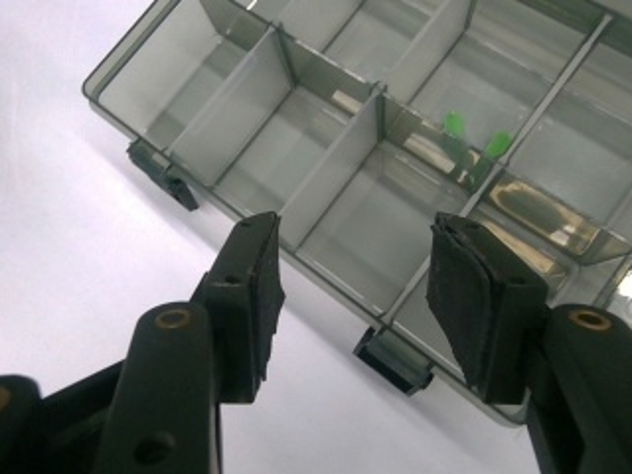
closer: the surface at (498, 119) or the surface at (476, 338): The surface at (476, 338).
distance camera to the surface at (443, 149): 15.4 centimetres.
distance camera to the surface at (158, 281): 19.1 centimetres.
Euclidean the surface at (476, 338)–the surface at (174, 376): 5.1 centimetres.
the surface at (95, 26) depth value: 22.4 centimetres.
